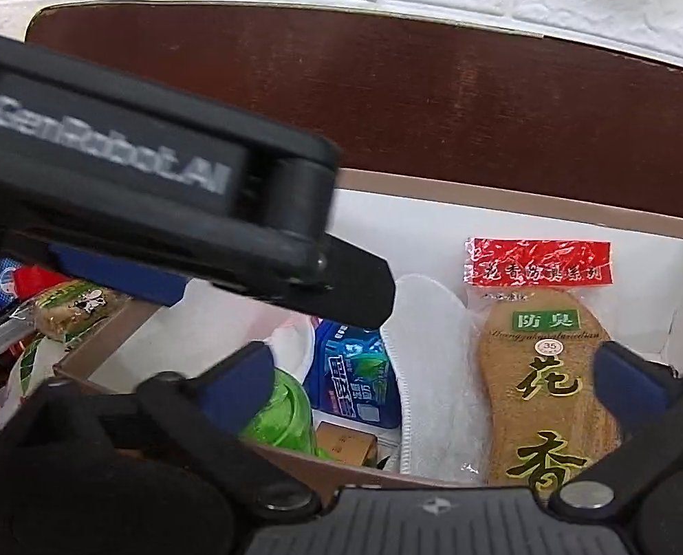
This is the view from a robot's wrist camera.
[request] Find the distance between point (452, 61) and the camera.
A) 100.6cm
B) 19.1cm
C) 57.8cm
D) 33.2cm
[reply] D
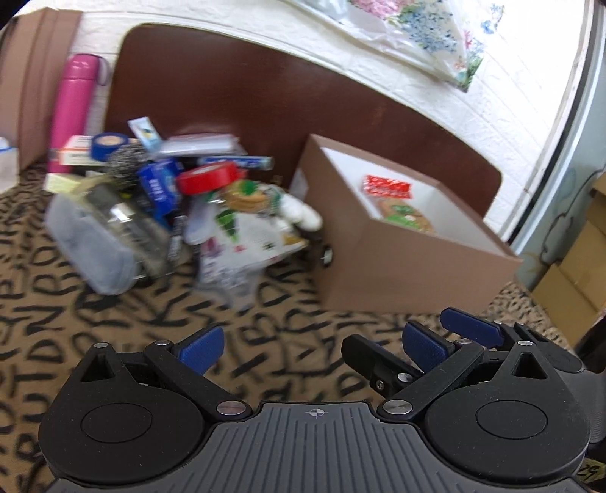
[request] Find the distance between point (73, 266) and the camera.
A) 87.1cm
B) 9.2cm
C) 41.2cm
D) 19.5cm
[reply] D
